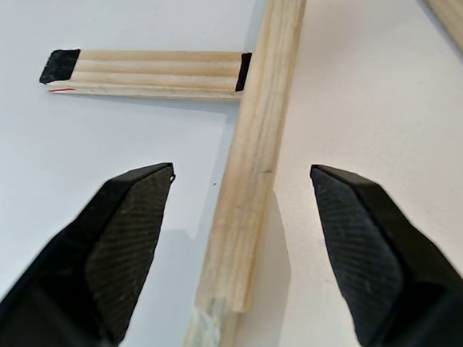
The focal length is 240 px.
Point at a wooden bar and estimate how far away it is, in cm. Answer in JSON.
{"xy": [223, 297], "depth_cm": 8.8}
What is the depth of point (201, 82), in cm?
14.0
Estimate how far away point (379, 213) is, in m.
0.061
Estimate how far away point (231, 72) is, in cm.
14.0
